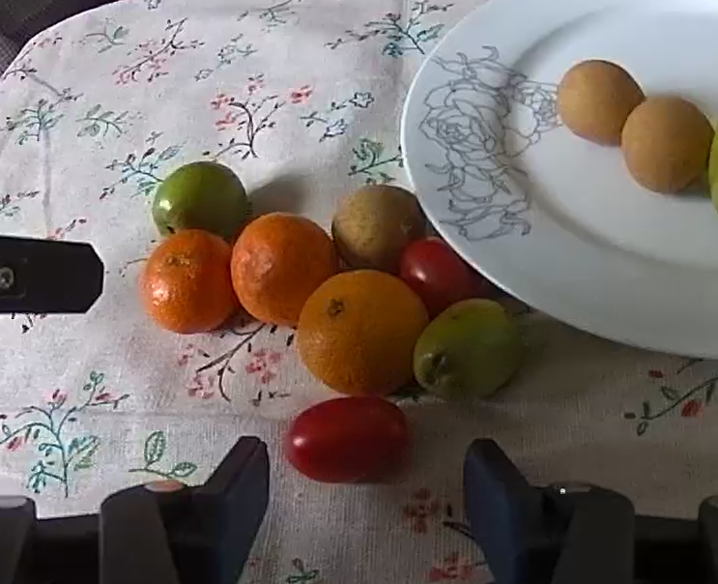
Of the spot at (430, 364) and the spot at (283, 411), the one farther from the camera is the spot at (283, 411).
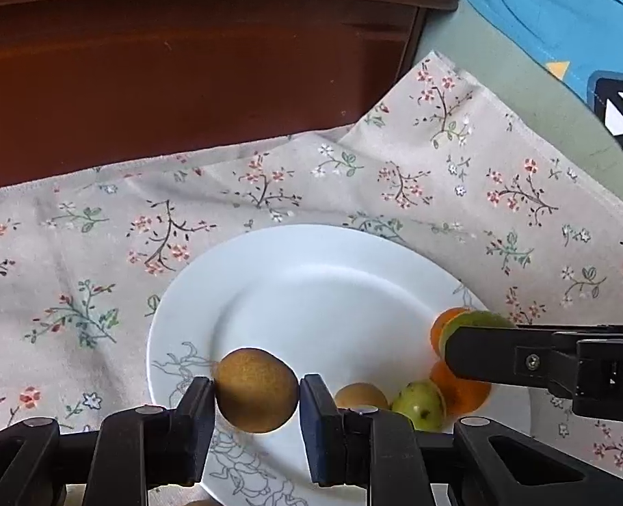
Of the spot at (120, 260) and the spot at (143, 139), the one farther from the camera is the spot at (143, 139).
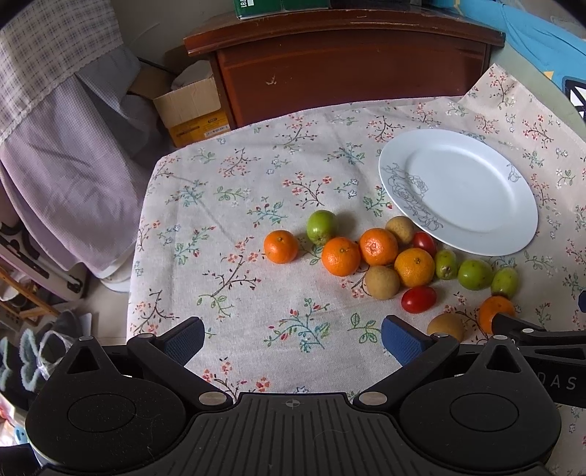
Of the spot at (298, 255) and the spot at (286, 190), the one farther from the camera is the spot at (286, 190).
